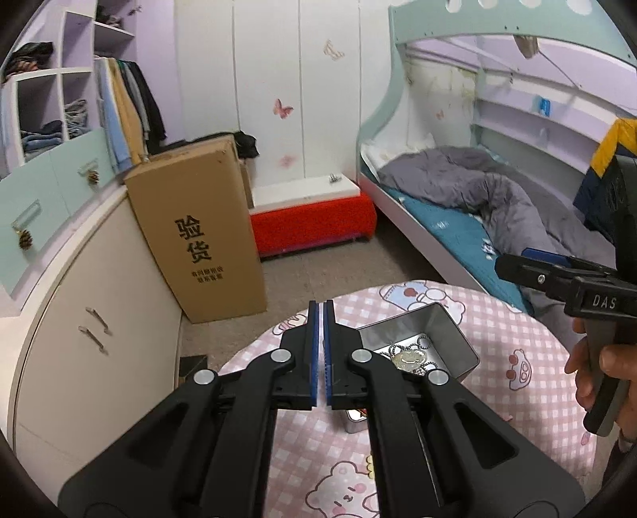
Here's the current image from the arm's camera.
the point at (179, 185) depth estimate	0.8 metres
further back: the box at (454, 331) or the point at (320, 245)	The point at (320, 245)
the box at (454, 331) → the point at (320, 245) length	1.3 metres
the point at (455, 171) depth (from camera)	1.2 metres
camera range to the point at (477, 347)	0.3 metres
depth at the point at (309, 203)	1.4 metres
camera depth of the point at (333, 63)	1.2 metres
3D distance between the point at (477, 347) and the point at (455, 171)	1.2 metres
